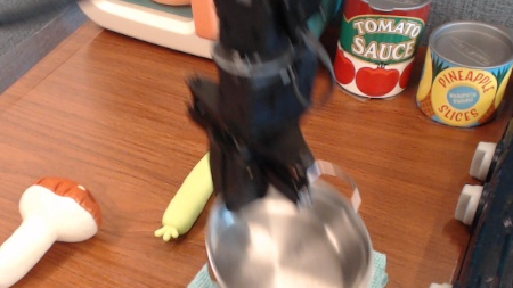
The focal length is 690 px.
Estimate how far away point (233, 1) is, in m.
0.319
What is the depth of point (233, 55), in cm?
33.7
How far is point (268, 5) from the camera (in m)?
0.311
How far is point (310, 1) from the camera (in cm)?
33.0
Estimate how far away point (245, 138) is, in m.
0.367
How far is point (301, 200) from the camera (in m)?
0.366
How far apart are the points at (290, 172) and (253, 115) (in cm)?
3.9
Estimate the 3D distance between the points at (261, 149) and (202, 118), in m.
0.061
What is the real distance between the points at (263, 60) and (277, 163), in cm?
6.5
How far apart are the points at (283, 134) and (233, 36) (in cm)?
6.1
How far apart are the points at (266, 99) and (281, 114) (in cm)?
1.9
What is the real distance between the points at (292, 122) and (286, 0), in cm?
8.1
